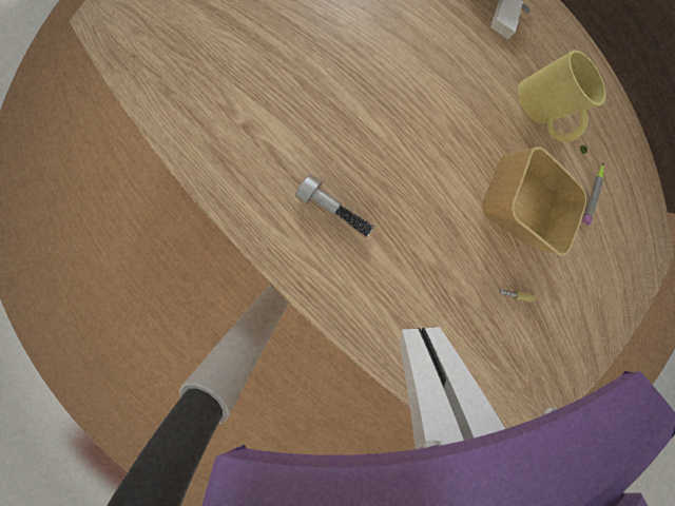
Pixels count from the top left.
**how far away is the bolt located at (x=330, y=203) from the marker located at (x=594, y=197)
Answer in a sentence.**
That's roughly 39.9 cm.

**Could you check if the marker located at (x=594, y=197) is closer to the camera than 48 cm? Write 1 for yes and 0 for no.**
1

**what is distance between the bin located at (x=536, y=201) and the block located at (x=506, y=17)
Tell me briefly.**
Best guess: 27.2 cm.

**Say whether the mug located at (x=562, y=93) sits closer to the lens than the bin located at (x=536, y=201) does. Write 1 for yes and 0 for no.**
1

**Please report the distance between the lens and the block located at (x=506, y=17). Tell me briefly.**
20.5 cm from the camera.

**Is the bolt located at (x=330, y=203) more distant from the camera than 40 cm? Write 1 for yes and 0 for no.**
0

**The surface at (x=284, y=330) vs the plug located at (x=519, y=295): is the first one farther from the camera? Write 1 for yes and 0 for no.**
1

**Range to the surface at (x=488, y=20)? Tell me briefly.**
Looks like 22.8 cm.

